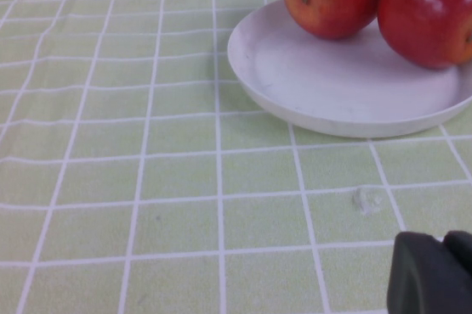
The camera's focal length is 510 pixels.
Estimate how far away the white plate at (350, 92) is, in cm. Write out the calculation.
Real size ≈ 16.7 cm
Opposite edges: (227, 51), (470, 101)
Size in the image = √((470 - 227)² + (101 - 51)²) = 248 px
Distance = focal length · real size / size in the image = 510 · 16.7 / 248 = 34.3 cm
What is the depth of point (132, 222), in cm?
28.5
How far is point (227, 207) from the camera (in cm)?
28.9
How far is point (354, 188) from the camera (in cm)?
29.5
